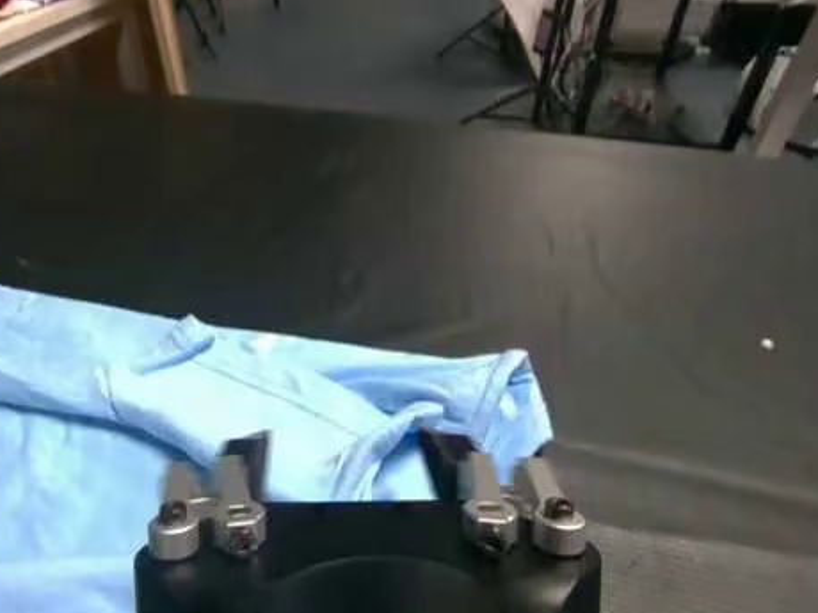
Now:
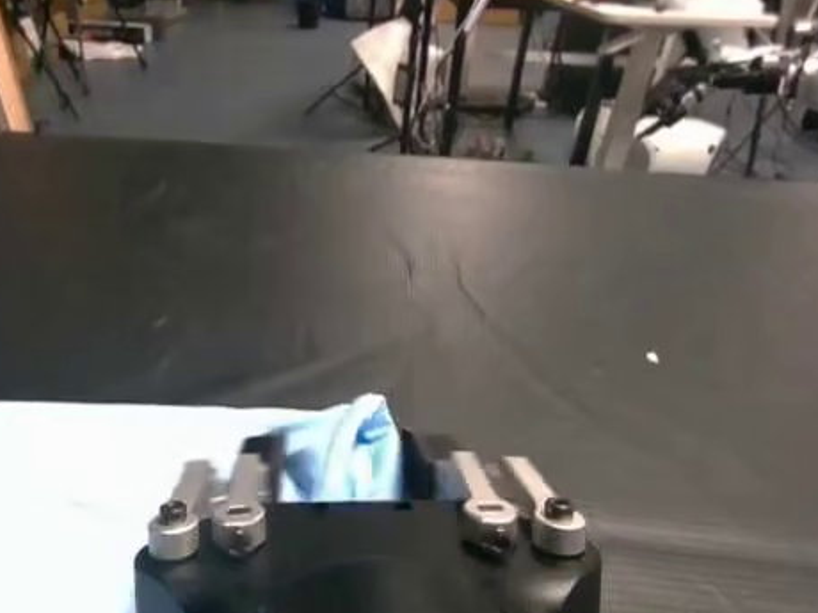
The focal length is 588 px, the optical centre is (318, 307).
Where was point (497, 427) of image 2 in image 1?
[617, 388]
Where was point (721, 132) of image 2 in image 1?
out of view
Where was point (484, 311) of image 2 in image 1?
[616, 290]
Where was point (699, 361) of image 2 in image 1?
[817, 352]
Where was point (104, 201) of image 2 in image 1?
[284, 168]
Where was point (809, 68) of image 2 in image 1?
out of view
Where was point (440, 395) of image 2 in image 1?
[570, 358]
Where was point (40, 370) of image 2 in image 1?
[253, 308]
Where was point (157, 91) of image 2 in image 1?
[290, 32]
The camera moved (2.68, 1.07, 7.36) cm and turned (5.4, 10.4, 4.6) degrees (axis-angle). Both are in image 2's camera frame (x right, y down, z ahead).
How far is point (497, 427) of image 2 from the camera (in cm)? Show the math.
Match in image 1: (617, 388)
Lens distortion: small
Corrected for the turn = (617, 388) rotated by (-5.4, -10.4, -4.6) degrees = (503, 419)
Parallax in y = 419 - 427 = -8 px, too small to triangulate
Depth ~ 24.9 cm
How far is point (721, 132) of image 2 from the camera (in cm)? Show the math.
Match in image 1: out of view, so can't triangulate
Depth ~ 240.6 cm
